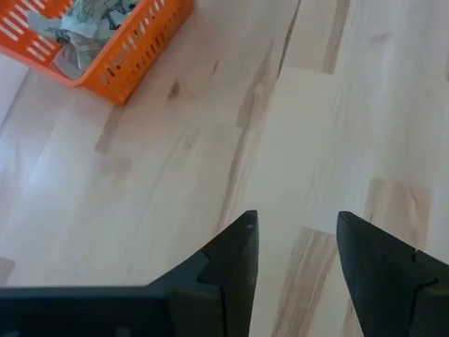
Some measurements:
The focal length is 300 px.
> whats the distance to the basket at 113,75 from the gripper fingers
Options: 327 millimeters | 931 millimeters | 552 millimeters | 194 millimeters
194 millimeters
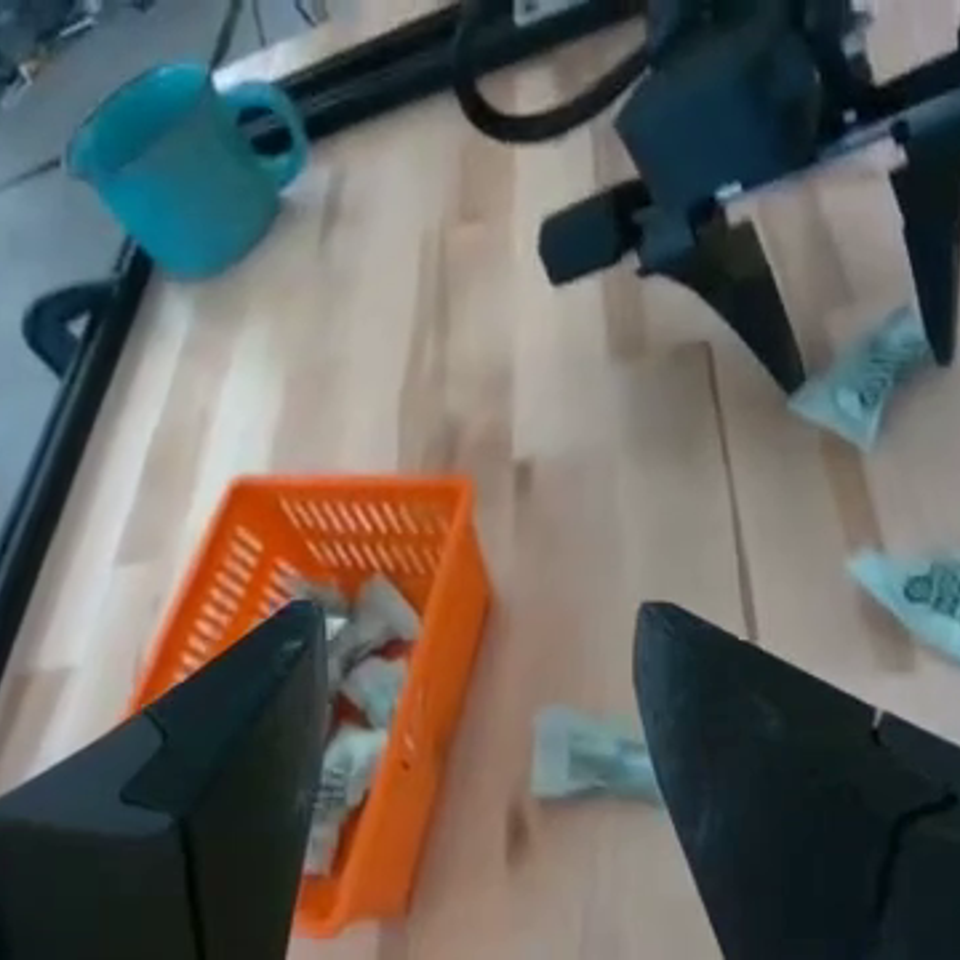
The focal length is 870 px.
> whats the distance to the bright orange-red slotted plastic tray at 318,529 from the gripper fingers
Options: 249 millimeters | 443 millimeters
249 millimeters
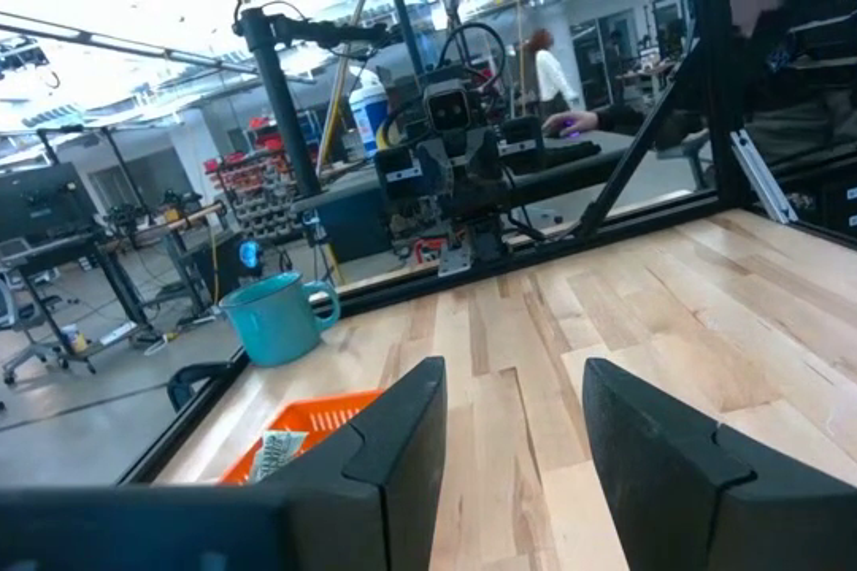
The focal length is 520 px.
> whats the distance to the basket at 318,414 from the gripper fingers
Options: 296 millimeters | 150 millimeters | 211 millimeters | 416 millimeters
296 millimeters
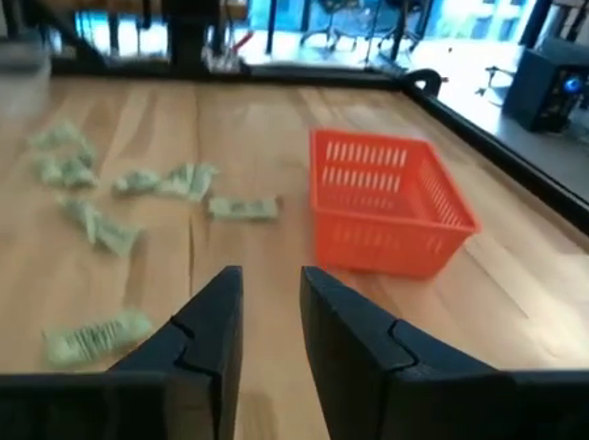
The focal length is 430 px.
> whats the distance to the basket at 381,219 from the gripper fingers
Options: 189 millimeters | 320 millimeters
189 millimeters
